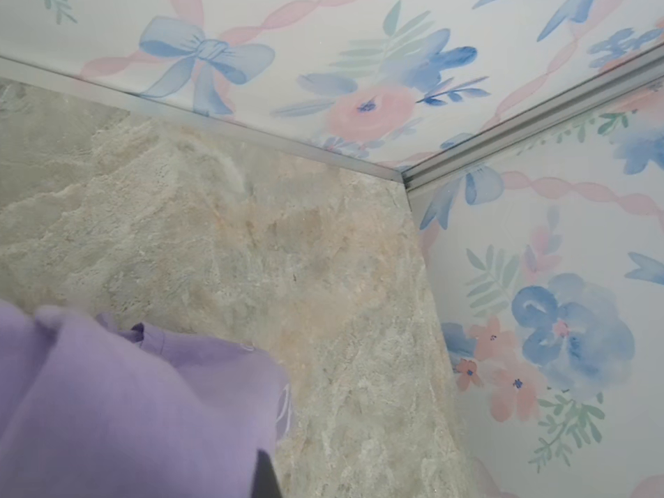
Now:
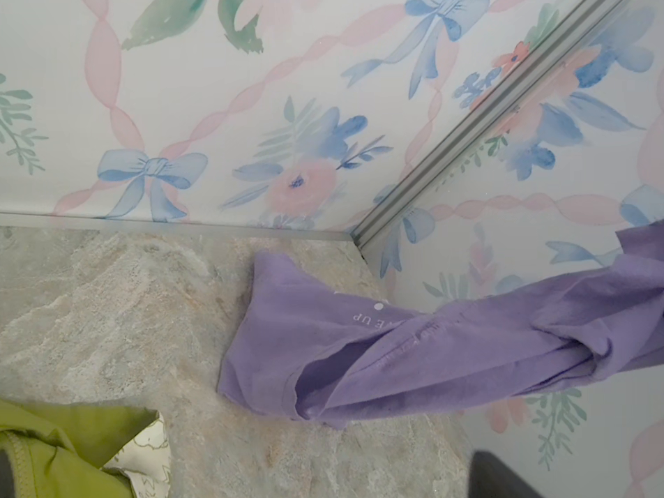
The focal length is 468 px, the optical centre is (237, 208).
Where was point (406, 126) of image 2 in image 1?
[516, 73]
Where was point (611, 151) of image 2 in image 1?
out of view
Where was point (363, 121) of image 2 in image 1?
[470, 54]
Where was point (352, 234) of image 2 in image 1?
[404, 174]
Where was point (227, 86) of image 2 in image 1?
out of view
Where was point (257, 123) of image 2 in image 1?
[347, 27]
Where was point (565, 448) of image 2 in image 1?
[564, 459]
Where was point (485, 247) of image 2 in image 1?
[552, 234]
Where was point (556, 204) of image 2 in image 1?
[661, 214]
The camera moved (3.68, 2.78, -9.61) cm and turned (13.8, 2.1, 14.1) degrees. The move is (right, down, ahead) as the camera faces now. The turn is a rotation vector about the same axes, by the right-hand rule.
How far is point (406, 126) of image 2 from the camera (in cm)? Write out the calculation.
Same point in image 1: (516, 73)
Lens distortion: small, but non-square pixels can throw off triangulation
Depth ~ 74.5 cm
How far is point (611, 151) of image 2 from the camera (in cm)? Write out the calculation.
Same point in image 1: out of view, so can't triangulate
Depth ~ 65.7 cm
